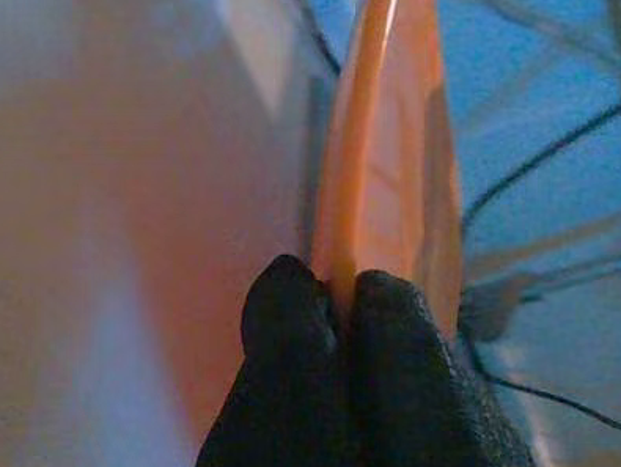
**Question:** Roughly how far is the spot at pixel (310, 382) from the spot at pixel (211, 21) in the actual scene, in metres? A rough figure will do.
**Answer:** About 0.24 metres apart.

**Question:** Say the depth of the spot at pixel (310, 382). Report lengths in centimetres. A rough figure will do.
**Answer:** The camera is 7 centimetres from the spot at pixel (310, 382).

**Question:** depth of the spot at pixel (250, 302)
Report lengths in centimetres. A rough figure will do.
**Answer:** Roughly 8 centimetres from the viewpoint.

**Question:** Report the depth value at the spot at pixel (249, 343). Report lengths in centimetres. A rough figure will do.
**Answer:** I'd estimate 7 centimetres.

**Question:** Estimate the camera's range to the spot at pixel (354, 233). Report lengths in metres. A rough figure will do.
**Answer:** Estimated at 0.09 metres.

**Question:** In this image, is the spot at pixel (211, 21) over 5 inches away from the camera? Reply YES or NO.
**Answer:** YES.

